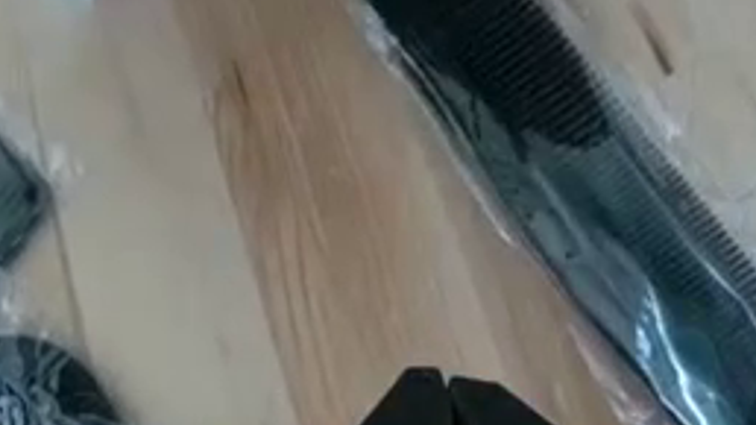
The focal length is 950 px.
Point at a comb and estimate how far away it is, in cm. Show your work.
Location: (678, 297)
Endpoints: (530, 249), (656, 144)
Size in pixels = sqrt((656 - 530)^2 + (249 - 144)^2) = 164 px
True size ≈ 3.1 cm
Depth = focal length * true size / size in pixels = 950 * 3.1 / 164 = 18.0 cm
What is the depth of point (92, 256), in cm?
22.1
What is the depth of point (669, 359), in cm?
17.1
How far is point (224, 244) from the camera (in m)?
0.209
